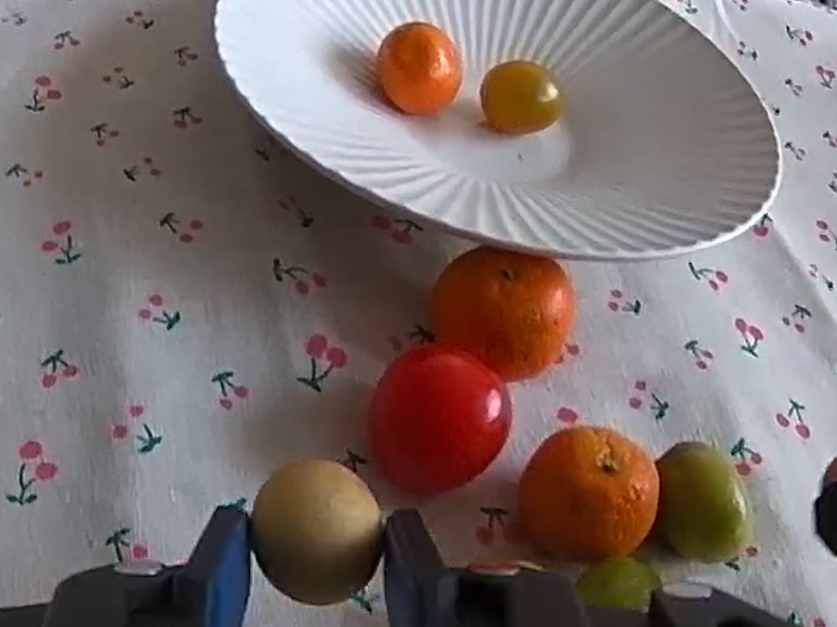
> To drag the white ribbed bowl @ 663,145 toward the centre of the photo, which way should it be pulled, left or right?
Left
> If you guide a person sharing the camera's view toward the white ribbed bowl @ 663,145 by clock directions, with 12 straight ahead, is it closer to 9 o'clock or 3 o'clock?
3 o'clock
